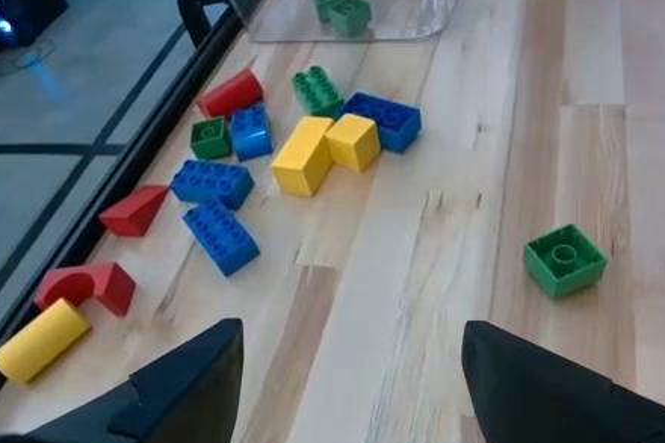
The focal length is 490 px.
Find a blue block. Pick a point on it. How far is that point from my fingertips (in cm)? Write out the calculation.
Where the fingertips would meet: at (358, 344), depth: about 11.0 cm
Blue block: at (225, 241), depth: about 35.8 cm
Forward = object depth - fingertip depth = 35.8 - 11.0 = 24.8 cm
Right of the fingertips: about -7.3 cm
Down from the fingertips: about -3.2 cm
Straight-line distance = sqrt(forward^2 + right^2 + down^2) = sqrt(24.8^2 + (-7.3)^2 + (-3.2)^2) = 26.0 cm
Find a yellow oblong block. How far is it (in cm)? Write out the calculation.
Pixel: (55, 330)
Edge pixels: (26, 326), (55, 359)
Size in pixels = sqrt((55 - 26)^2 + (359 - 326)^2) = 44 px
Physical size: about 3.0 cm
Distance from the camera = focal length * physical size / size in pixels = 490 * 3.0 / 44 = 33.4 cm
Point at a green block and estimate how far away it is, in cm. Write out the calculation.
Pixel: (566, 262)
Edge pixels: (537, 281), (590, 240)
Size in pixels = sqrt((590 - 537)^2 + (281 - 240)^2) = 67 px
Physical size: about 3.7 cm
Distance from the camera = focal length * physical size / size in pixels = 490 * 3.7 / 67 = 27.1 cm
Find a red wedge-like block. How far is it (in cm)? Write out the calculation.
Pixel: (129, 216)
Edge pixels: (111, 231), (165, 195)
Size in pixels = sqrt((165 - 111)^2 + (231 - 195)^2) = 65 px
Physical size: about 5.5 cm
Distance from the camera = focal length * physical size / size in pixels = 490 * 5.5 / 65 = 41.5 cm
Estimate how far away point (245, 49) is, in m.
0.560
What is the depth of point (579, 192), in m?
0.327
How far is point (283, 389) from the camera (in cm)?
29.7
